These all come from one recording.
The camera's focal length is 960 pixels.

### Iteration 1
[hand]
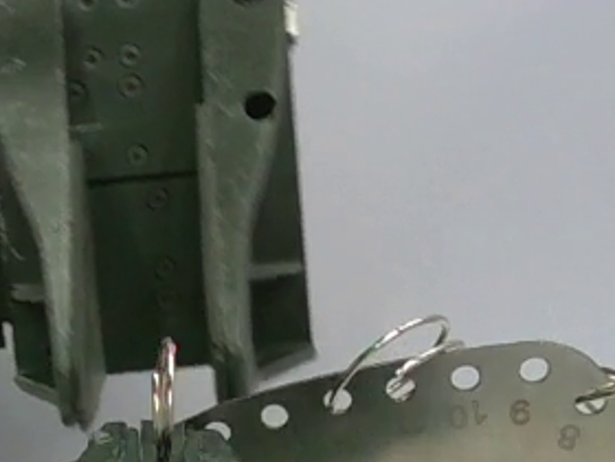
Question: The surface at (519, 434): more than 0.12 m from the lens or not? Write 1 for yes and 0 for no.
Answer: 1

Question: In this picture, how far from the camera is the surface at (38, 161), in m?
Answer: ~0.211 m


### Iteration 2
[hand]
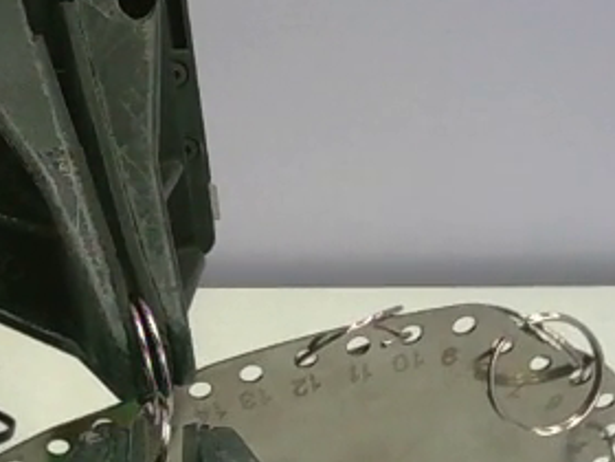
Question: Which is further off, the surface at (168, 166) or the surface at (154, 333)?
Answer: The surface at (168, 166)

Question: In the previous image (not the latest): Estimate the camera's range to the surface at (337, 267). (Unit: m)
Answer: ~0.670 m


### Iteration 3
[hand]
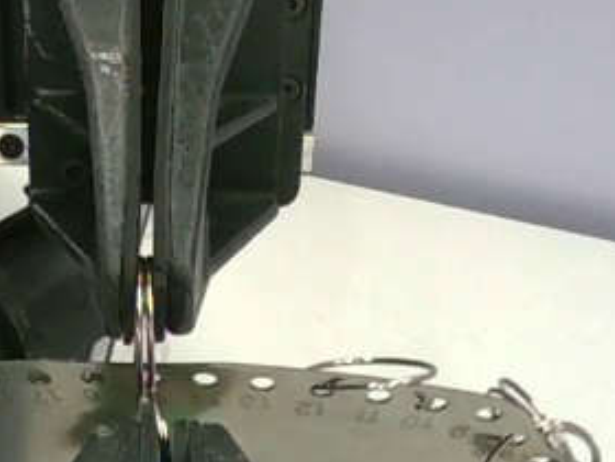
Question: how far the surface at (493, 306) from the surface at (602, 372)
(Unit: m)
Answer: ~0.084 m

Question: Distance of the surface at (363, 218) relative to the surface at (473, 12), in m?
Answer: ~0.162 m

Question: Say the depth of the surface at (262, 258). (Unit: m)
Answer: ~0.673 m

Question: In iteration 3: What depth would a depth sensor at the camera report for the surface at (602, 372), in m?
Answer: ~0.669 m


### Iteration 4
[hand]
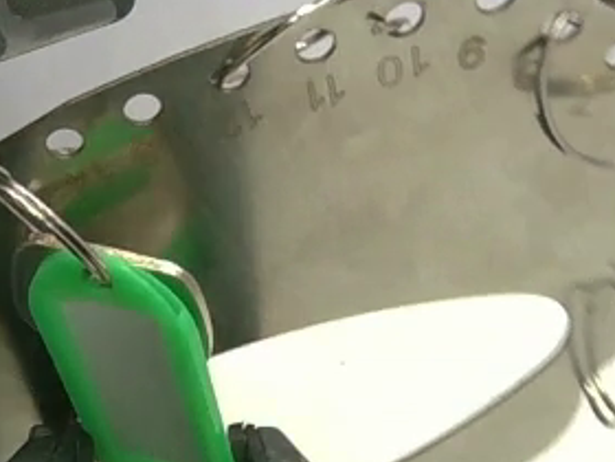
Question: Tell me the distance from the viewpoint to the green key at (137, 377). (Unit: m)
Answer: ~0.125 m

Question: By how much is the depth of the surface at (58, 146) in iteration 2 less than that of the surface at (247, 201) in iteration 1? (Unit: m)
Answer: 0.039 m

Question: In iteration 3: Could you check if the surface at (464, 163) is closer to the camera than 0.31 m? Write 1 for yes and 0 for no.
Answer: 0

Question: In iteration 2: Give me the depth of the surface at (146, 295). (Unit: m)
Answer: ~0.158 m

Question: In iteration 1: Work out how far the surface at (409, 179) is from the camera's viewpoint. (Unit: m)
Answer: ~0.651 m

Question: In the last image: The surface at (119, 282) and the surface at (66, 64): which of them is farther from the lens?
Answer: The surface at (66, 64)

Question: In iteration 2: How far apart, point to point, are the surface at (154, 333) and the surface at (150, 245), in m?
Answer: ~0.016 m

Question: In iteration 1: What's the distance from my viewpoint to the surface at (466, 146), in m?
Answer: ~0.643 m

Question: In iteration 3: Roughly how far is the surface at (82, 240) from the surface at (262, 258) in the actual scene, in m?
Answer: ~0.483 m

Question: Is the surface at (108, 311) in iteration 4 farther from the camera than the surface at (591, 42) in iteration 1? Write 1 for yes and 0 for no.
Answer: 0

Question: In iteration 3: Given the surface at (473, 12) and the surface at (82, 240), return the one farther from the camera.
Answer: The surface at (473, 12)

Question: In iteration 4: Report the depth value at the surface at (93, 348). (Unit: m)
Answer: ~0.126 m

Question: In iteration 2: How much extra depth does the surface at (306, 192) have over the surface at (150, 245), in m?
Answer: ~0.607 m

